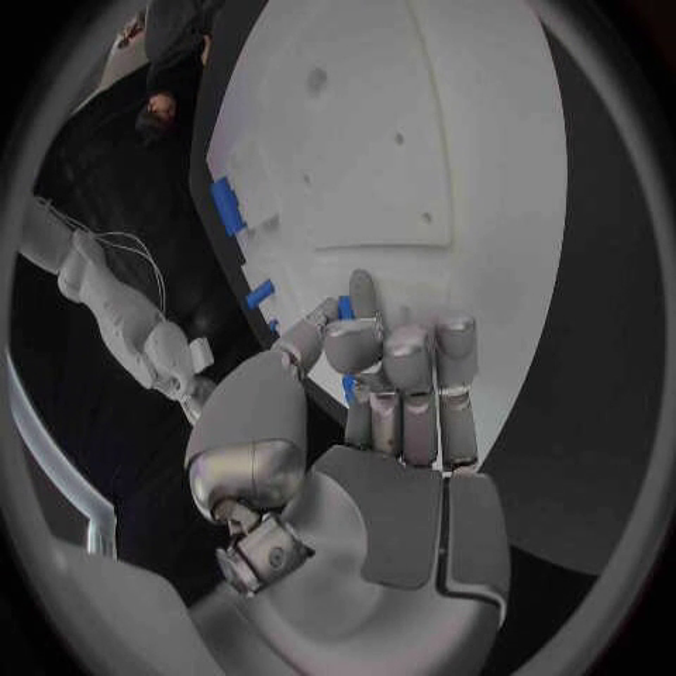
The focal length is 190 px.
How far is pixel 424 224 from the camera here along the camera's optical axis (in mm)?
81

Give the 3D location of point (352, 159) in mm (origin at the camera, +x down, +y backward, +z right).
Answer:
(-77, -88, 5)

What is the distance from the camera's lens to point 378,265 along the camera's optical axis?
12.5cm

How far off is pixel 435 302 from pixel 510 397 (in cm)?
7.6

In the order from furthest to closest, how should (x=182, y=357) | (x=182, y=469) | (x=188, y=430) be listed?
(x=188, y=430)
(x=182, y=469)
(x=182, y=357)

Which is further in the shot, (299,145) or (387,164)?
(299,145)

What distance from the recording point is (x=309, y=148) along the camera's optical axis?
0.10 metres

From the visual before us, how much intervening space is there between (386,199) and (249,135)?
161 mm

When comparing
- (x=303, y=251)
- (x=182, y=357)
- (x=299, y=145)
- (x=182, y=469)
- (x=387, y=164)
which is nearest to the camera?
(x=387, y=164)

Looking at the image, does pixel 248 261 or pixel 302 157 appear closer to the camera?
pixel 302 157

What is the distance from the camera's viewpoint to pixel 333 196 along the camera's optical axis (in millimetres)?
110

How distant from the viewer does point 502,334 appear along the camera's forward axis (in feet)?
0.28

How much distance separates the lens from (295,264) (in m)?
0.20

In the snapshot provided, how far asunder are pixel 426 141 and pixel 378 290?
77 millimetres

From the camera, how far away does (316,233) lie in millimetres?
140

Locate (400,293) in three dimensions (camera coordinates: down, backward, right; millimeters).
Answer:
(-22, -114, 35)

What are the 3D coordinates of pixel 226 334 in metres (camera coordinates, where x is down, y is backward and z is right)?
(-0.022, -1.206, -0.813)

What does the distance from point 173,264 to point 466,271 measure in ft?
4.07

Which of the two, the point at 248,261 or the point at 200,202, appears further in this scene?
the point at 200,202

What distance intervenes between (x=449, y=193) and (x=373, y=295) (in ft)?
0.22

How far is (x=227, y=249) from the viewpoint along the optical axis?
410 mm

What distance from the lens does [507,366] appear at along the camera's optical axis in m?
0.09

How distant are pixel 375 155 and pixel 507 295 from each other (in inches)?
3.35
